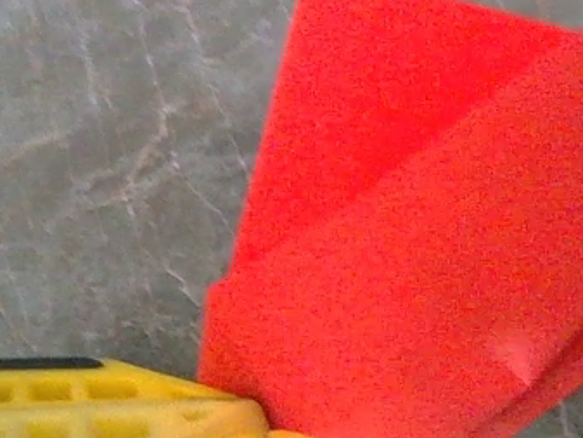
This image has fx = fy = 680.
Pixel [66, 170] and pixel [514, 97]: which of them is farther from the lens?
Pixel [66, 170]

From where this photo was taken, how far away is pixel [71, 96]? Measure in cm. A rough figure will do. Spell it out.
Sixteen centimetres

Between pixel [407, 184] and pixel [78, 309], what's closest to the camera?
Pixel [407, 184]

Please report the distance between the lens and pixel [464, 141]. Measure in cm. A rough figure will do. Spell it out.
Ten centimetres

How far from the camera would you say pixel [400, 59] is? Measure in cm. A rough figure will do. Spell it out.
Eleven centimetres

